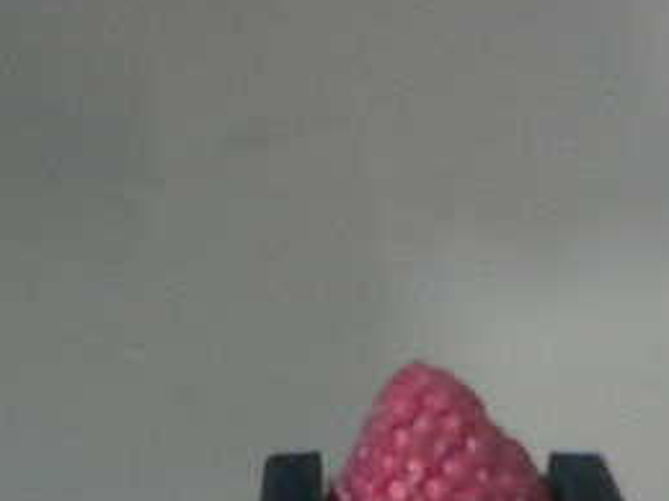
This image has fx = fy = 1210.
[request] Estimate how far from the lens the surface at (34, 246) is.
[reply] Somewhere near 18.8 centimetres.
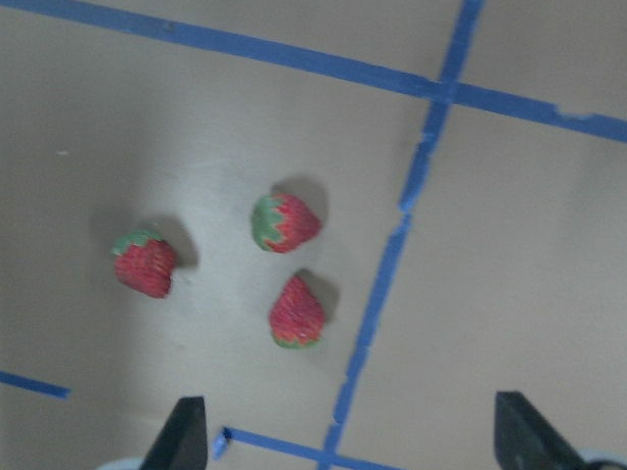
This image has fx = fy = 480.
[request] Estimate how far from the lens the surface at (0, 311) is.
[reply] Somewhere near 29.7 centimetres.
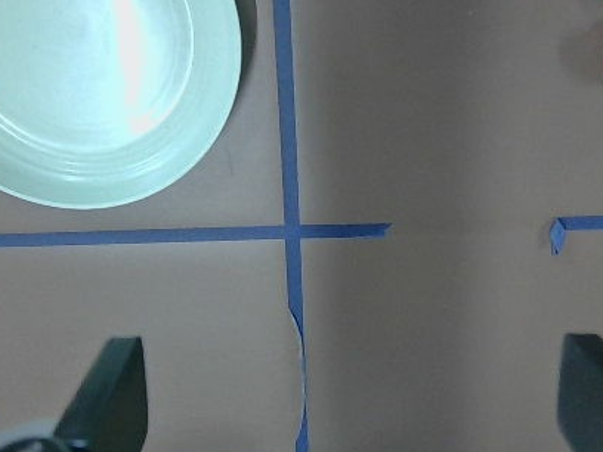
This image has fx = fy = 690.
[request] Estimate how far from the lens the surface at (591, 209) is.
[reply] Somewhere near 43.6 centimetres.
